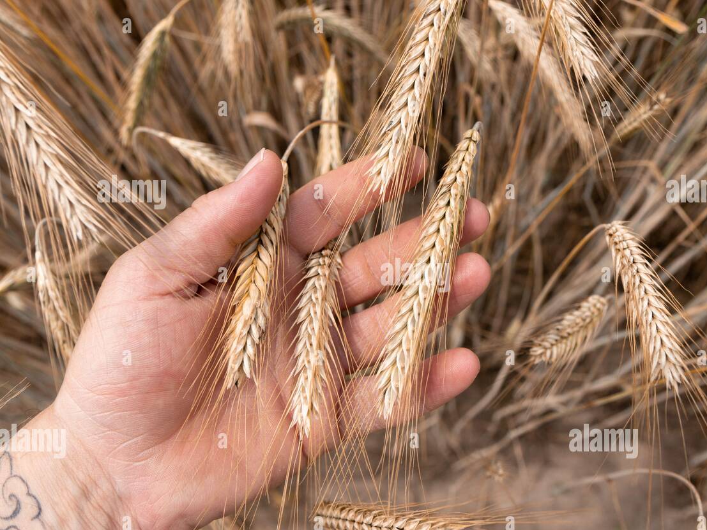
| true length of the golden wheat ear at 425,275 | 103 mm. |
| the golden wheat ear at 425,275 width estimate | 13 mm. |
